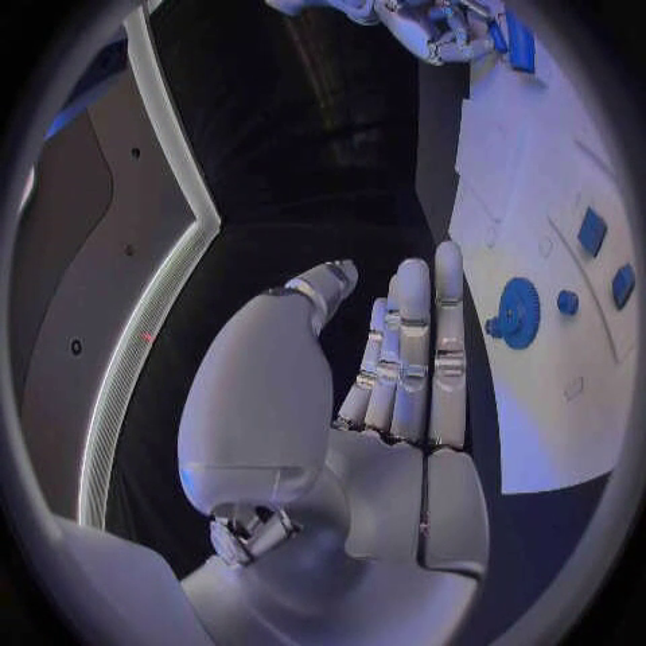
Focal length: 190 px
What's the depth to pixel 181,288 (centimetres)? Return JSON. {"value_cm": 95.6}
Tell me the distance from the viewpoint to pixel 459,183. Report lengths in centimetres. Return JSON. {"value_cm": 25.3}
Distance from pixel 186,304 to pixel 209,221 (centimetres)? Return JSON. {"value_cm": 61.9}
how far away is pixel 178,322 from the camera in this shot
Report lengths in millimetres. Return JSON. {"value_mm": 829}
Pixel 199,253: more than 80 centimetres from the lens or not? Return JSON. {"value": true}
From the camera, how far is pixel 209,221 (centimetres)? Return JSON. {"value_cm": 116.8}
